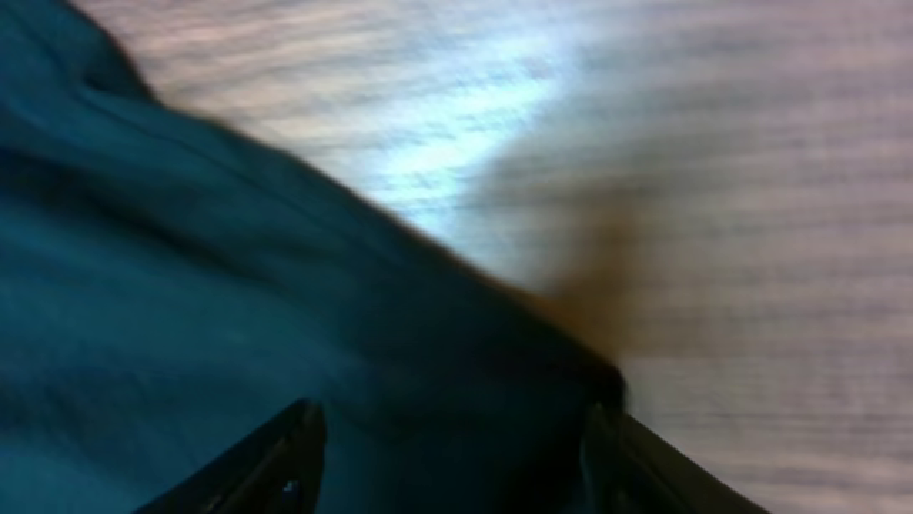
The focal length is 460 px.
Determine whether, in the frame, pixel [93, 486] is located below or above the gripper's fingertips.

below

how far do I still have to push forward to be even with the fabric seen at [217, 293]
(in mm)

approx. 35 mm

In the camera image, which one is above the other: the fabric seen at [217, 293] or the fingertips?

the fabric seen at [217, 293]

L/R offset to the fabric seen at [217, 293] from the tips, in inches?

2.5 in left

